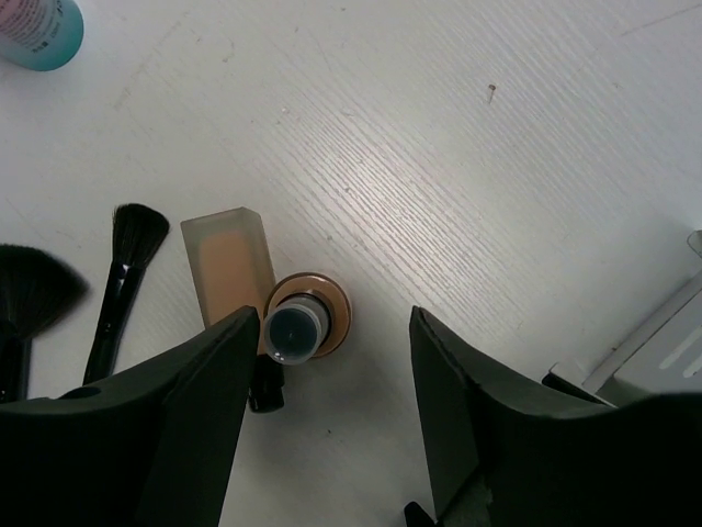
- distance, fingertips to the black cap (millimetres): 81
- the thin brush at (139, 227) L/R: left
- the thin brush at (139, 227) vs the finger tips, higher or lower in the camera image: higher
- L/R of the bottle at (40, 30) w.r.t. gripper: left
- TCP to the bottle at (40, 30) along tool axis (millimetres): 135
